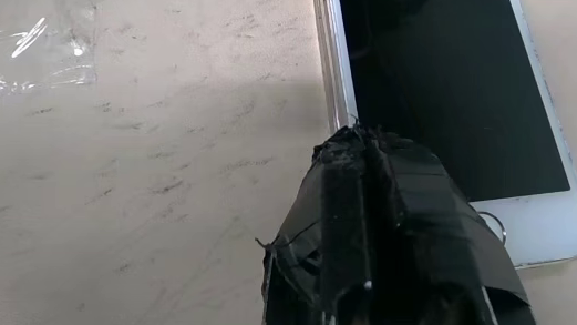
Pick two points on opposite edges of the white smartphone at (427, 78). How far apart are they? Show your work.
Actual span ≈ 6.3 cm
Edge pixels: (330, 110), (532, 45)
Span in the image = sqrt((532 - 330)^2 + (110 - 45)^2) = 212 px
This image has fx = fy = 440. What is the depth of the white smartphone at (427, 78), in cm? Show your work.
Depth = focal length * actual span / span in the image = 440 * 6.3 / 212 = 13.1 cm
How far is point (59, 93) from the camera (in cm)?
11.7
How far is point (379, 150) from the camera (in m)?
0.080
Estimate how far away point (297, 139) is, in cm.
11.9
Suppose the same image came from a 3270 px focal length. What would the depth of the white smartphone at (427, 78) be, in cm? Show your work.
Depth = focal length * actual span / span in the image = 3270 * 6.3 / 212 = 97.2 cm
